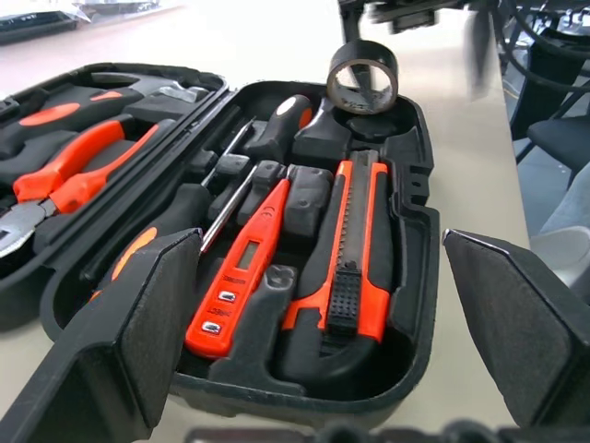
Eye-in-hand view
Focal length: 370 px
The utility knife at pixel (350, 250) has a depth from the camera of 16 centimetres.
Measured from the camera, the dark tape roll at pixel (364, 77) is 26 centimetres away.
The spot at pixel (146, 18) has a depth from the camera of 56 centimetres.
